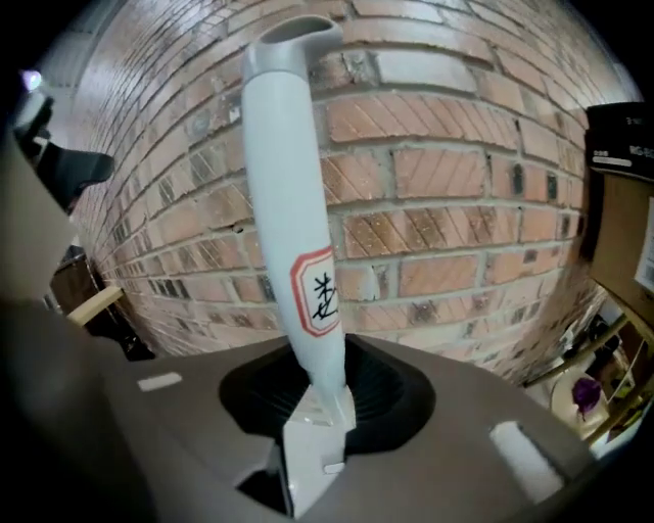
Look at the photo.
Which is closer to the camera if you compare pixel (360, 167) and pixel (430, 306)?

pixel (360, 167)

What is the distance between the camera and pixel (187, 248) in inches? Digits only.

7.9

Compute the depth of pixel (381, 348) in camera coordinates. Answer in inches. Digits only.

3.0

What's farther from the viewpoint: pixel (208, 286) or pixel (346, 197)?

pixel (208, 286)

